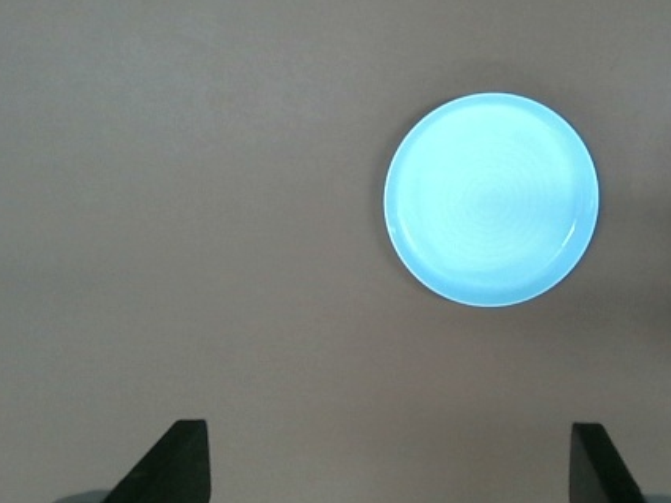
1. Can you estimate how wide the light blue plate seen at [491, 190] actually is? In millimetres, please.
184
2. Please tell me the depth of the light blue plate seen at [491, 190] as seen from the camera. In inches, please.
21.4
